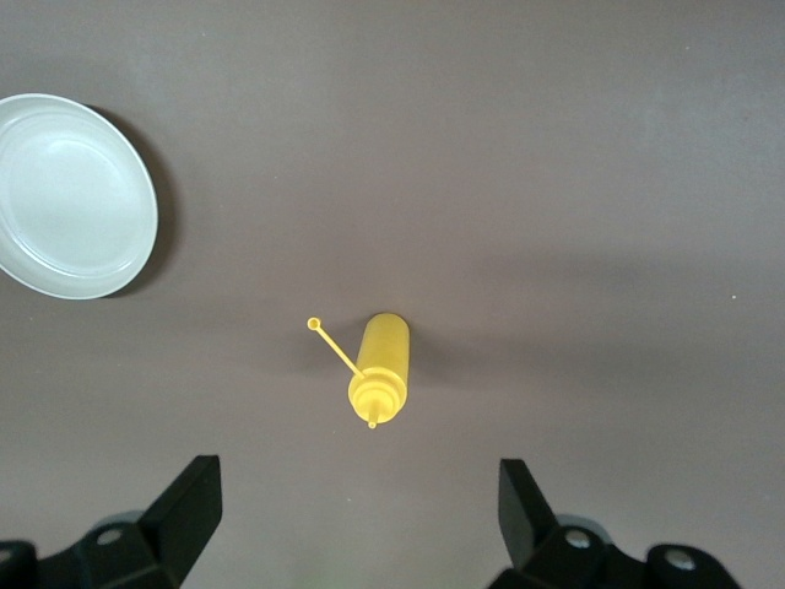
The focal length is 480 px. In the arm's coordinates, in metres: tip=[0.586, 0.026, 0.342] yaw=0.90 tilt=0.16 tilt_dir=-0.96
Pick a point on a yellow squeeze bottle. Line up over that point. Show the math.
Yellow squeeze bottle: at (377, 385)
Spot straight below the gripper: (396, 268)
Offset right in the image ≈ -0.011 m
Offset up in the image ≈ -0.065 m
Image right, in the arm's axes = (cos(yaw), sin(yaw)) = (cos(0.90), sin(0.90)) = (0.622, 0.783)
Image up, in the arm's axes = (-sin(yaw), cos(yaw)) = (-0.783, 0.622)
Move = offset right × image right + offset up × image up = -0.011 × (0.622, 0.783) + (-0.065) × (-0.783, 0.622) = (0.044, -0.049) m
Goal = tip + move = (0.586, 0.026) + (0.044, -0.049) = (0.630, -0.023) m
Length of the move = √(0.044² + (-0.049)²) = 0.066 m
Lined up already (within 0.02 m)? 0.066 ≥ 0.02, so no
